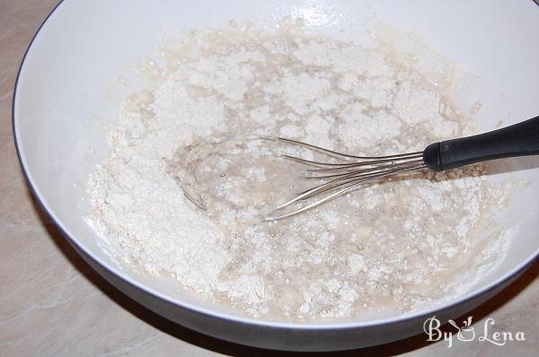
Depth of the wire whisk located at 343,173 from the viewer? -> 55.9 centimetres
